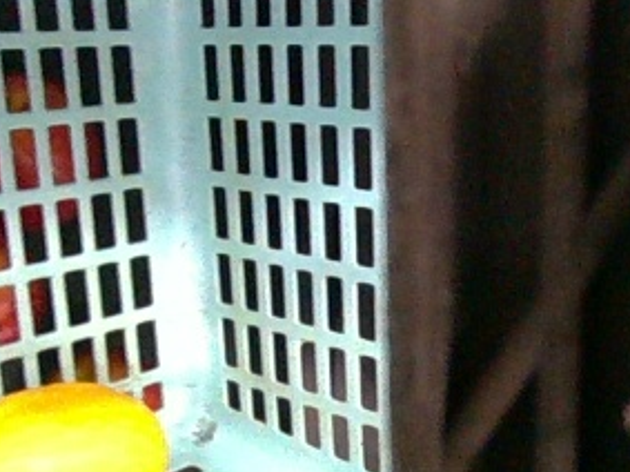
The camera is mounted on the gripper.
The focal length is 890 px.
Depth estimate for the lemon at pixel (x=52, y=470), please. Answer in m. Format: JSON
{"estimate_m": 0.309}

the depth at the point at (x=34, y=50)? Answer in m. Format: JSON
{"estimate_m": 0.324}

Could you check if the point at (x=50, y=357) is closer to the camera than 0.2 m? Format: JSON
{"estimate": false}

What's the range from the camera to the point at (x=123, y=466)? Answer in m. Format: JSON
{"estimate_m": 0.322}

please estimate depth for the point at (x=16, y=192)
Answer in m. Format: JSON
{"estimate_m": 0.327}

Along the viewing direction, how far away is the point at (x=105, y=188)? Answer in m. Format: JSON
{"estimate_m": 0.349}

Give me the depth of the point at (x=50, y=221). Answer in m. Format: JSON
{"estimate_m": 0.337}

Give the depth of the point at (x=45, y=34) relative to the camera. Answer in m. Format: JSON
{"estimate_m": 0.326}

